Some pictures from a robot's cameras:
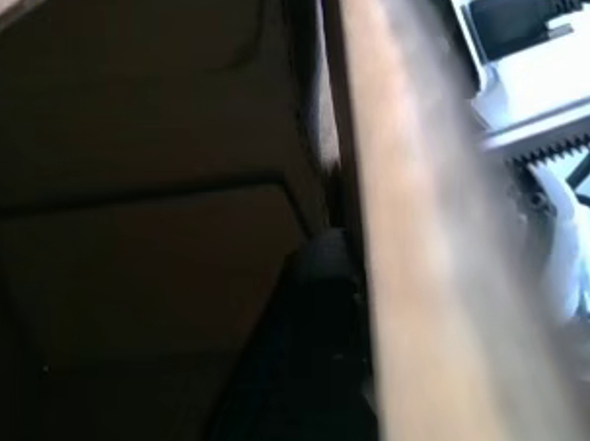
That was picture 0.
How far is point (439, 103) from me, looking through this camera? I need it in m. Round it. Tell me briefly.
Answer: The image puts point (439, 103) at a depth of 0.06 m.
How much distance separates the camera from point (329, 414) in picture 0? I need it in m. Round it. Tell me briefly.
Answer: Point (329, 414) in picture 0 sits 0.07 m from the camera.
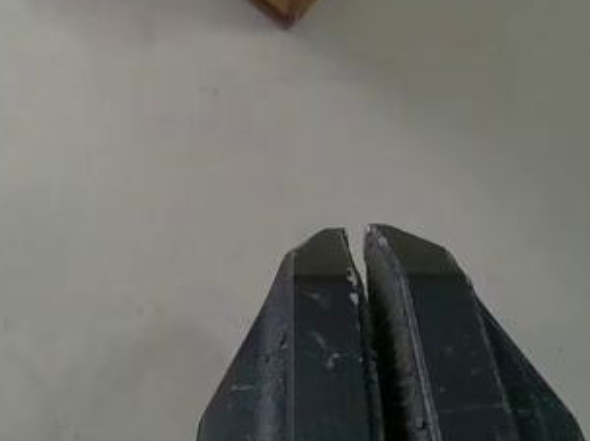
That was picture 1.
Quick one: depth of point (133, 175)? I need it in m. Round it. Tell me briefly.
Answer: Point (133, 175) has a depth from the camera of 0.12 m.
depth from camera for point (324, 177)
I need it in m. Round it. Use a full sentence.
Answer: From where the picture was taken, point (324, 177) is about 0.13 m away.
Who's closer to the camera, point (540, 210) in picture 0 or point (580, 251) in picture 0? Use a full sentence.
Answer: Of point (540, 210) in picture 0 and point (580, 251) in picture 0, the camera is closer to point (540, 210) in picture 0.
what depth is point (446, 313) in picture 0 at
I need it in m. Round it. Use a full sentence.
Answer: The distance from the camera to point (446, 313) in picture 0 is 0.05 m.
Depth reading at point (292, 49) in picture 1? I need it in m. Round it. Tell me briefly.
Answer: Point (292, 49) in picture 1 sits 0.14 m from the camera.
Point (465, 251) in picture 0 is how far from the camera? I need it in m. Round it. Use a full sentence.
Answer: The camera is separated from point (465, 251) in picture 0 by 0.05 m.
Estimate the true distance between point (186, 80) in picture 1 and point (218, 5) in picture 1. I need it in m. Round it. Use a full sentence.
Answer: The 3D distance between point (186, 80) in picture 1 and point (218, 5) in picture 1 comes to 0.02 m.
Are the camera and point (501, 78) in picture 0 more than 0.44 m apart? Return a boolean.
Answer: False
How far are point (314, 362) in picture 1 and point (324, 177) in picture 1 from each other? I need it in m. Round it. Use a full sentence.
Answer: The estimated distance from point (324, 177) in picture 1 to point (314, 362) in picture 1 is 0.06 m.
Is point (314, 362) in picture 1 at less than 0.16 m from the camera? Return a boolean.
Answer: True
